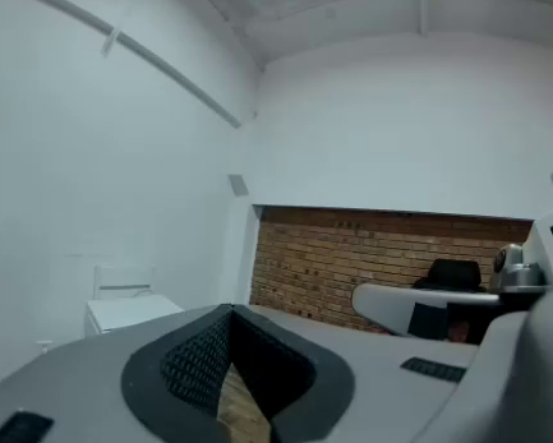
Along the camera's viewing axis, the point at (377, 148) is 130.5 centimeters out.
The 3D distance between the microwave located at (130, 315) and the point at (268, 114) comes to 185.2 centimeters.
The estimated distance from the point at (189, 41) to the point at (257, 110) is 89.5 centimeters.
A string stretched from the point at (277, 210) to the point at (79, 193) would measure 145.1 centimeters.
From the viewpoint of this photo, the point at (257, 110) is 171.8 centimeters away.
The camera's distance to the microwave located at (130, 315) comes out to 64.6 centimeters.
